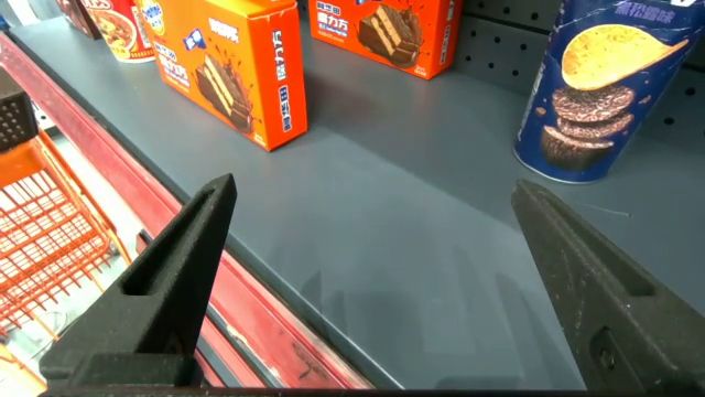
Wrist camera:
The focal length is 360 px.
What's the depth of the shelf near (396, 210) in this frame? Report lengths in inches. Answer in JSON. Answer: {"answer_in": 10.1}
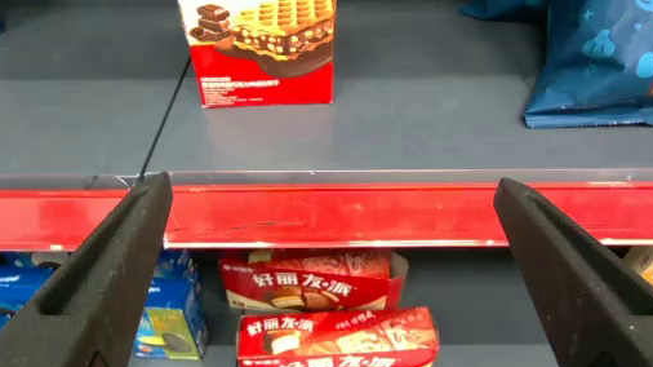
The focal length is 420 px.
What's the depth of the wafer box near (257, 34) in this frame? Report lengths in inches. Answer in JSON. Answer: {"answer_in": 11.9}
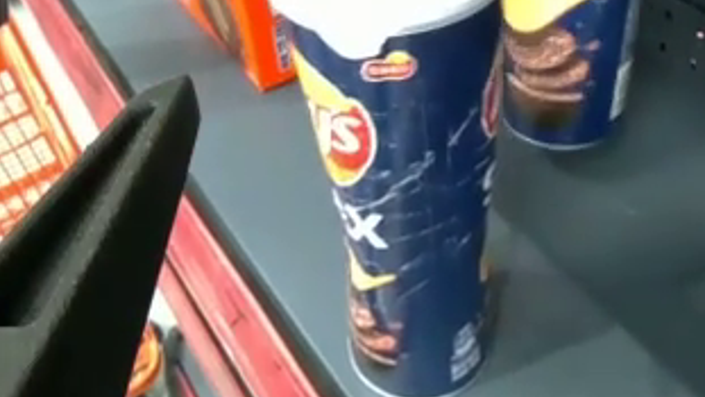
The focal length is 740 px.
What's the depth of the spot at pixel (109, 48) in this frame? Report lengths in inches. Answer in JSON. Answer: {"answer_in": 21.9}
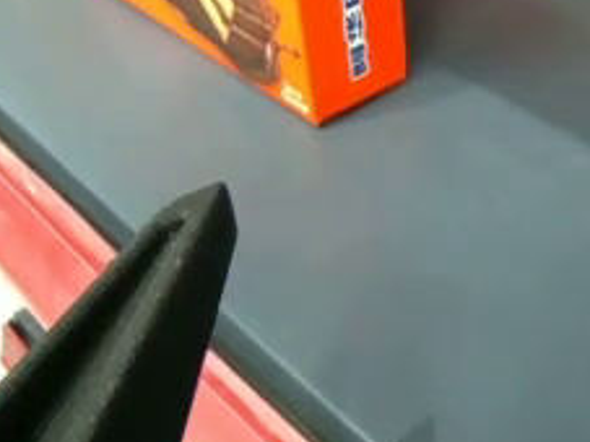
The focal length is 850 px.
What's the depth of the grey shelf near (539, 269) in this frame? Report lengths in inches. Answer in JSON. Answer: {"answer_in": 9.8}
